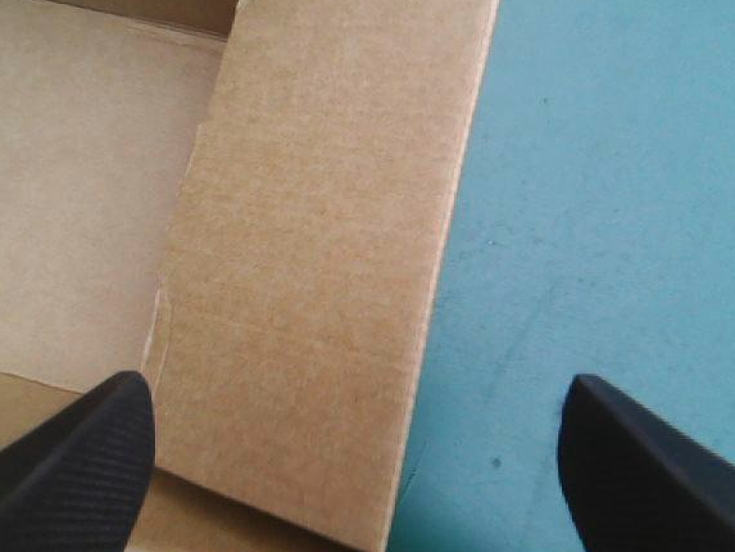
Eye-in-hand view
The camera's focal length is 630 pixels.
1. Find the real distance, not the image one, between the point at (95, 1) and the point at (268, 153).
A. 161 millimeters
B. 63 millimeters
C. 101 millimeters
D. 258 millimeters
A.
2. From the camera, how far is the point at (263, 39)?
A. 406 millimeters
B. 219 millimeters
B.
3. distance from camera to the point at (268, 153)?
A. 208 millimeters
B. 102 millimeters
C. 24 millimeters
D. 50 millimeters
A.
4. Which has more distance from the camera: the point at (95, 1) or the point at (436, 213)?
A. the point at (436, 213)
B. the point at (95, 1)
B.
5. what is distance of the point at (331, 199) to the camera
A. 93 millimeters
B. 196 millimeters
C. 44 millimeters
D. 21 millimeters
B.
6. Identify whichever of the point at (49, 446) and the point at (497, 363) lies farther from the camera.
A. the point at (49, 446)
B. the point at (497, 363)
B.
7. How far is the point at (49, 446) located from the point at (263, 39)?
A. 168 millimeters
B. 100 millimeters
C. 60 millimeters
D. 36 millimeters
A.
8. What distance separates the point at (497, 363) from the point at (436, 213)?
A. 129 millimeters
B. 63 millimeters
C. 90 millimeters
A.
